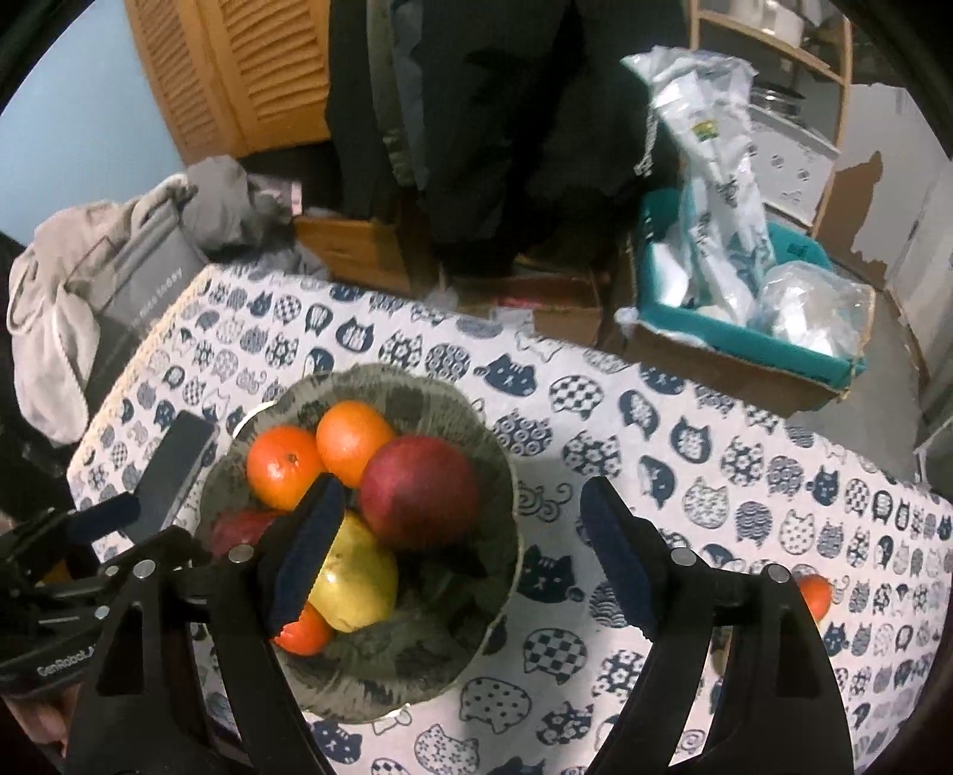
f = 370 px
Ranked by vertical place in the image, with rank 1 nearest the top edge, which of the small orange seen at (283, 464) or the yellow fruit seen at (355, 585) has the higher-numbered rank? the yellow fruit
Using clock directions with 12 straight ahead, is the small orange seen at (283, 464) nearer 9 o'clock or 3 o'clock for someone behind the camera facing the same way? 9 o'clock
